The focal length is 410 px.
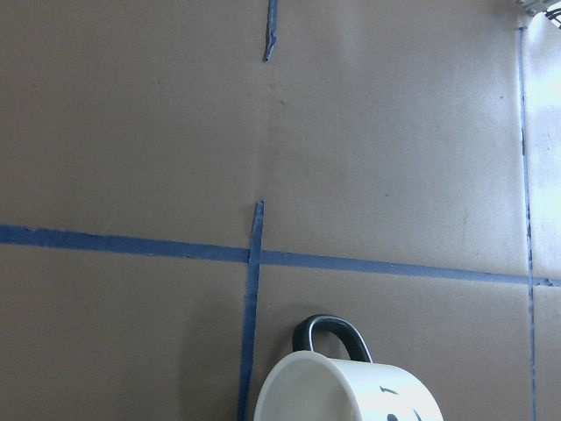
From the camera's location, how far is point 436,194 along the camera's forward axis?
41.4 centimetres

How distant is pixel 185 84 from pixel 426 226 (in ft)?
0.86

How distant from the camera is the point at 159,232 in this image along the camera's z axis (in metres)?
0.25

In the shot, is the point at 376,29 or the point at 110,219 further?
the point at 376,29

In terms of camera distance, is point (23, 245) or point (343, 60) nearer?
point (23, 245)

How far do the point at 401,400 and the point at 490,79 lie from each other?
0.42 m

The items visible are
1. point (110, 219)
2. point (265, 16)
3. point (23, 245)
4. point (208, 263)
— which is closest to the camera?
point (23, 245)

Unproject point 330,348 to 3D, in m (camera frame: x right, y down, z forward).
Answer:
(0.039, 0.106, 0.317)

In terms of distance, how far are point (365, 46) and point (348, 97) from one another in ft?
0.20

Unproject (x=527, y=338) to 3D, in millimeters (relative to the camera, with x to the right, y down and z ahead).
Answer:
(297, 153, 488)

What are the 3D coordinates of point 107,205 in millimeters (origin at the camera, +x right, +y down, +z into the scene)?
(-100, -4, 235)

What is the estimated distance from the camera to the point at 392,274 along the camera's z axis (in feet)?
1.20

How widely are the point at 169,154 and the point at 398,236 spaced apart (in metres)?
0.22

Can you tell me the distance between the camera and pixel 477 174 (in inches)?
18.11

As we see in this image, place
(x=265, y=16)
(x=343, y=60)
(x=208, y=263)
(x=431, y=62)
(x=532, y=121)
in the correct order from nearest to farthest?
(x=208, y=263) < (x=265, y=16) < (x=343, y=60) < (x=431, y=62) < (x=532, y=121)

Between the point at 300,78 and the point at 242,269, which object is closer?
the point at 242,269

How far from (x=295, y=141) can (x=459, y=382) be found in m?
0.29

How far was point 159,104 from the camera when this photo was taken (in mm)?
259

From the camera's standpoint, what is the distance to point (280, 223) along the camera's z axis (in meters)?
0.30

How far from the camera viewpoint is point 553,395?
512mm

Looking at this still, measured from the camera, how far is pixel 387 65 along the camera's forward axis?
0.39 m

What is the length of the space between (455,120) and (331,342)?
0.28 metres

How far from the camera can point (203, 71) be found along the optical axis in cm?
28.0
